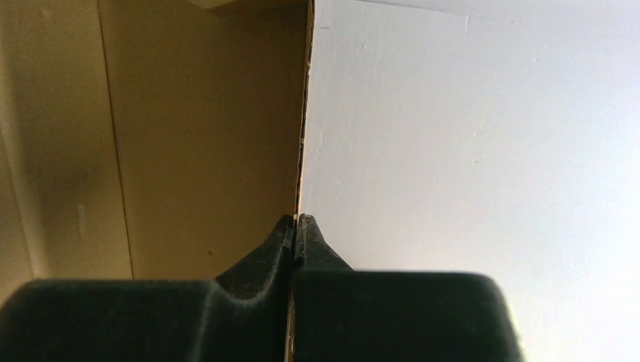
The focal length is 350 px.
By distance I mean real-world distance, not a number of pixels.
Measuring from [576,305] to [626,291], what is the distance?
0.075 meters

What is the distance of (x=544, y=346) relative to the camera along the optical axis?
598mm

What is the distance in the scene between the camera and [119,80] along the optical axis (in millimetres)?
154

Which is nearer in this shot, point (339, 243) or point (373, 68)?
point (373, 68)

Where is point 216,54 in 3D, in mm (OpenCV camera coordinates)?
(-43, -53, 145)

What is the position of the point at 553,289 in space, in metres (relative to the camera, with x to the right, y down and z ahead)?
(0.383, 0.178, 0.569)

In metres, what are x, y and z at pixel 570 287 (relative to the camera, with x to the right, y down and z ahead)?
(0.407, 0.172, 0.565)

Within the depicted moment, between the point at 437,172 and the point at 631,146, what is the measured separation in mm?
267

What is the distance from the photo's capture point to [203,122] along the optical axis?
155 mm

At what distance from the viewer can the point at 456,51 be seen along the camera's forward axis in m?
0.503

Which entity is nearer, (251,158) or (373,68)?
(251,158)

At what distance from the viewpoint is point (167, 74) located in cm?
15.0

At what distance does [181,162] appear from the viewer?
0.534 feet

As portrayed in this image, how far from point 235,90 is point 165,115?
3.6 centimetres

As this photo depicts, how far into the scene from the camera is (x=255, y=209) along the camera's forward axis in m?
0.165

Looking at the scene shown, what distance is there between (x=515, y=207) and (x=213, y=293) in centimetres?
60.2

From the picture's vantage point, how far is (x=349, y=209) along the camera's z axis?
0.587 metres

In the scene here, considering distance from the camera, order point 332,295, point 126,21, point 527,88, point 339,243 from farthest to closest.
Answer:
point 339,243, point 527,88, point 126,21, point 332,295

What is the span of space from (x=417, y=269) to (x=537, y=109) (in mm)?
309

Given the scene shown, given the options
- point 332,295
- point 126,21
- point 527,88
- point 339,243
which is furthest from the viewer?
point 339,243

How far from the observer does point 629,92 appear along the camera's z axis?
48.1cm

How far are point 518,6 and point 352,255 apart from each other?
44.7 cm

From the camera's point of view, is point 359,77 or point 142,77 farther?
point 359,77
